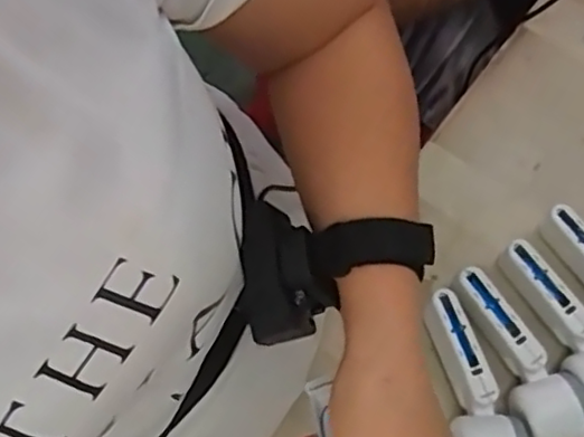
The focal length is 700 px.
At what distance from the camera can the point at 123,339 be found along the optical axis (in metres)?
0.263

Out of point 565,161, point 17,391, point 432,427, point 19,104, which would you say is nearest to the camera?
point 19,104

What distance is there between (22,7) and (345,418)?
8.59 inches

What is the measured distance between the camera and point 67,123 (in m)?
0.231

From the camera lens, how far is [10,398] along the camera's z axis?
9.87 inches

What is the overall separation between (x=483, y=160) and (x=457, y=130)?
41 mm

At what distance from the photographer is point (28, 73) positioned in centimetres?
21.9

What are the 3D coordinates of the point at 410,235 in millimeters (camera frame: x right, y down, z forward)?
(59, 8, 346)

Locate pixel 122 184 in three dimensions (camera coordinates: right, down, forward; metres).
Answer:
(-0.059, -0.012, 0.249)

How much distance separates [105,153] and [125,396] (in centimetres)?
10.1

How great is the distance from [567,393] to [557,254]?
133 millimetres

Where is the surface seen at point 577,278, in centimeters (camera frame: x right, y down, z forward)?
(25.8, 5.5, 62.1)

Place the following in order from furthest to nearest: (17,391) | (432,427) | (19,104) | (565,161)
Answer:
(565,161), (432,427), (17,391), (19,104)

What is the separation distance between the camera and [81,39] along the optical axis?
22.7 cm

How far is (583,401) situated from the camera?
0.553m

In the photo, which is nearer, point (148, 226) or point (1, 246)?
point (1, 246)

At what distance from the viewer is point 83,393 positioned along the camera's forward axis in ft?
0.863

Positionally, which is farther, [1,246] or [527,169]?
[527,169]

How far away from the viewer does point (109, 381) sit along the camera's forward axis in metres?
0.266

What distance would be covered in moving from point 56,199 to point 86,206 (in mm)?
11

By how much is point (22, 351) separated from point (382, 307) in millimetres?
162

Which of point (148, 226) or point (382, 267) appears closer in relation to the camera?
point (148, 226)

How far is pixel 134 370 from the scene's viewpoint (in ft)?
0.897
